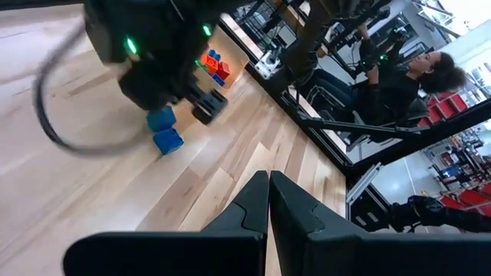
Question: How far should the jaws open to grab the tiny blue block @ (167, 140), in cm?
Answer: 3.6 centimeters

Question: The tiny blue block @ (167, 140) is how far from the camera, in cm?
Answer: 36.7 centimeters

